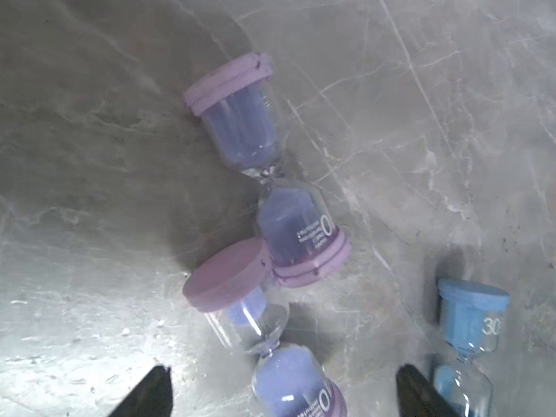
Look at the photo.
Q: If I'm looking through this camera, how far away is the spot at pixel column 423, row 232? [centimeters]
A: 23.2
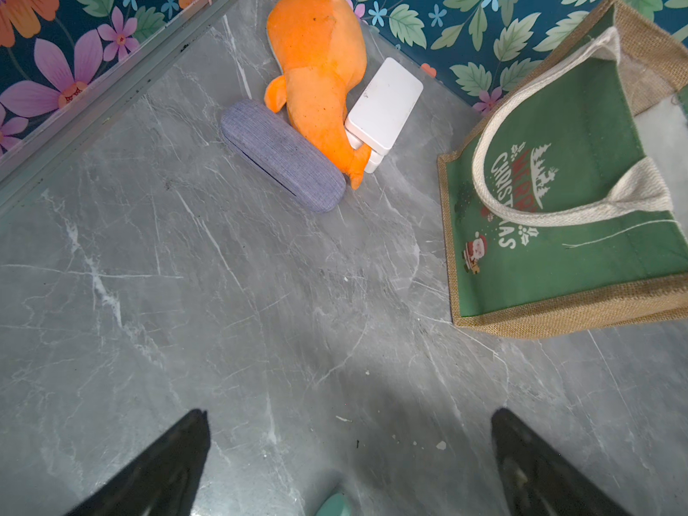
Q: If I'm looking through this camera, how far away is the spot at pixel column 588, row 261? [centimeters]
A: 23.8
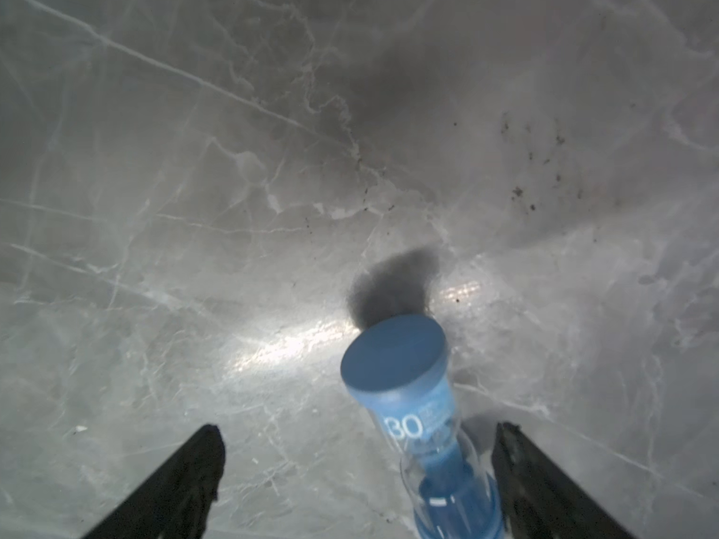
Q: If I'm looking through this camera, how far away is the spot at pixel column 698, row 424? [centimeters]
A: 16.8
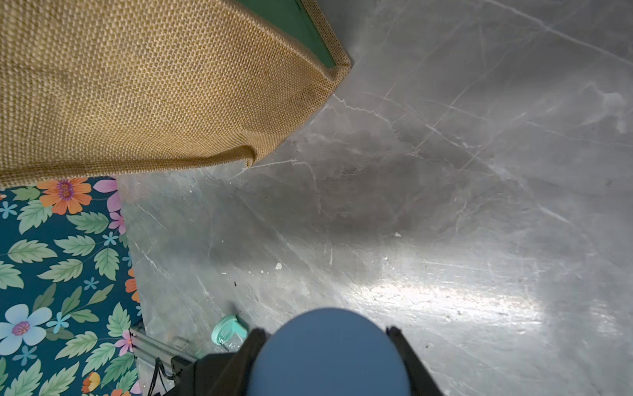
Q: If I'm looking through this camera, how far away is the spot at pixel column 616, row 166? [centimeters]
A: 17.6
